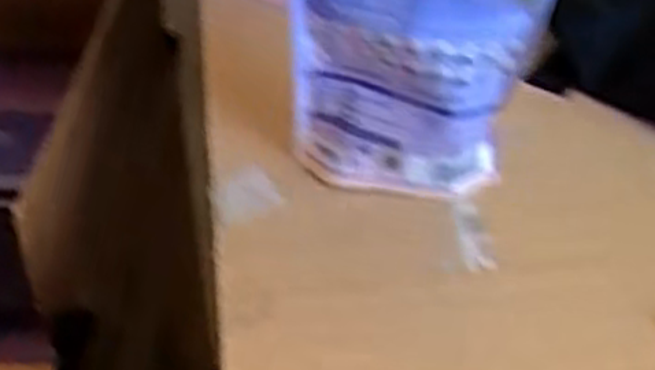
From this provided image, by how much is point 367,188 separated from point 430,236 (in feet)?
0.171

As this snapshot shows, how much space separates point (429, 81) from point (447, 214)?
0.260 feet

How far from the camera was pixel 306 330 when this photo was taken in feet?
1.609

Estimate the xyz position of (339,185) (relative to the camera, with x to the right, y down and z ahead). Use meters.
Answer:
(0.007, 0.000, 0.575)

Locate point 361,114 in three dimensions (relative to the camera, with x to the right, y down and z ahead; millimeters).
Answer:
(19, -39, 550)

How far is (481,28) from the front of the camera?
504 mm

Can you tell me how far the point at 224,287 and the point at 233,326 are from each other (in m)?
0.024

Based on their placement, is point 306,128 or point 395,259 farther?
point 306,128

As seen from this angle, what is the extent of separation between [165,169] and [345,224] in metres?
0.541

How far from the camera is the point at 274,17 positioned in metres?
0.716

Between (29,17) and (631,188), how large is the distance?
67.4cm

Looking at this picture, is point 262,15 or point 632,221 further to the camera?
point 262,15

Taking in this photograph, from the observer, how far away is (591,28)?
2.167ft

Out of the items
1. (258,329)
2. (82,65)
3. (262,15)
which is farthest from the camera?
(82,65)

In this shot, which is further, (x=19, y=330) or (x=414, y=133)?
(x=19, y=330)

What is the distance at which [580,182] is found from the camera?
0.575 m

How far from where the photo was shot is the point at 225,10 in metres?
0.765

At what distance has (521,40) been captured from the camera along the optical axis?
0.505 m

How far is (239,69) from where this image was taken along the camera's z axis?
0.798 metres

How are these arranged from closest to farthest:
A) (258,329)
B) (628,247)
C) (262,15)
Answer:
(258,329), (628,247), (262,15)

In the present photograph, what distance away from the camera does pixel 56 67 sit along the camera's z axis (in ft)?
3.189

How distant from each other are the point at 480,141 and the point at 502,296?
0.285ft

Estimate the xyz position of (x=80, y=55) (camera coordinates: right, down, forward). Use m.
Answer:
(-0.232, -0.122, 0.955)
